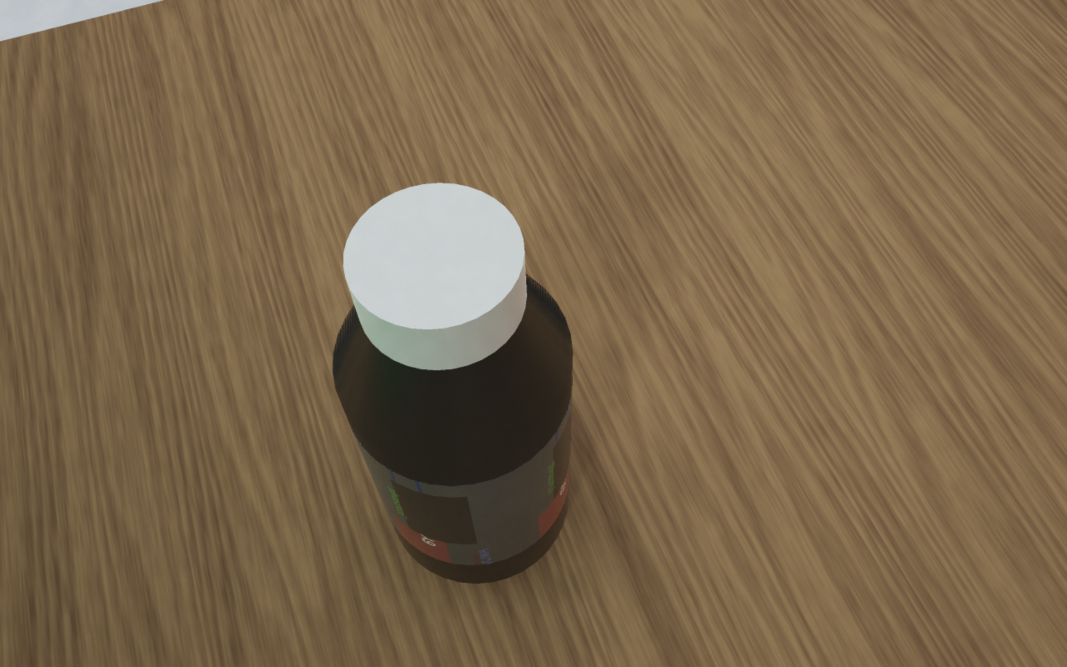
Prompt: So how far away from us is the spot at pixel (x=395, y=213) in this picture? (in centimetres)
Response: 15.8 cm

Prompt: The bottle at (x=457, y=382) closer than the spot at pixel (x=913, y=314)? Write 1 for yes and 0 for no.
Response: 1

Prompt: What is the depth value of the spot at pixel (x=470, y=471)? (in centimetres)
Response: 17.3 cm

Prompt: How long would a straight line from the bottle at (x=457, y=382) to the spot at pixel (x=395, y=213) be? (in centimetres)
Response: 3.1 cm

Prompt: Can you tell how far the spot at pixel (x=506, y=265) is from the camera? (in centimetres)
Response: 15.2 cm

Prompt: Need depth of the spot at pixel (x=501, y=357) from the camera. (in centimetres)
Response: 16.1 cm

